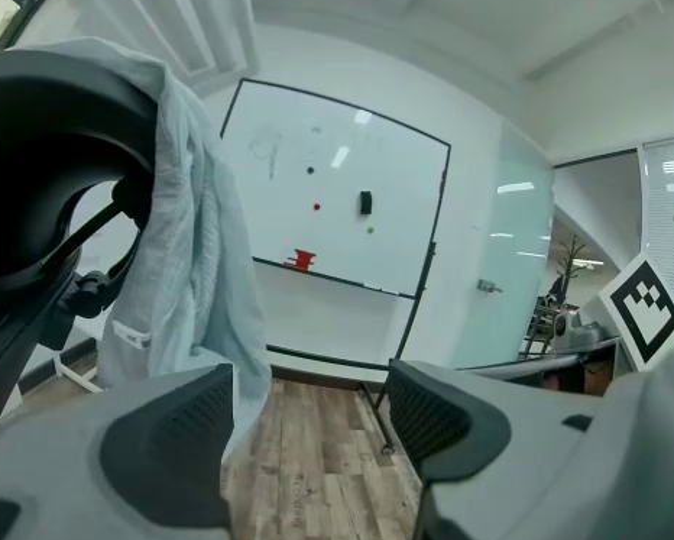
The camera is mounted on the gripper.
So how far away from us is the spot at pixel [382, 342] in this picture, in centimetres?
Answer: The spot at pixel [382, 342] sits about 145.3 centimetres away.
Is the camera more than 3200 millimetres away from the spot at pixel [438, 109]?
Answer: No.
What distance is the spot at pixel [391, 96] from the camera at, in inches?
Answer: 49.3 inches.
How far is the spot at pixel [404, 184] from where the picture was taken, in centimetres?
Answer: Roughly 105.5 centimetres.
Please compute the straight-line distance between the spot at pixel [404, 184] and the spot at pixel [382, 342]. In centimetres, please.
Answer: ~100.0 centimetres
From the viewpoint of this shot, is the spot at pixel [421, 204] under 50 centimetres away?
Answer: No.
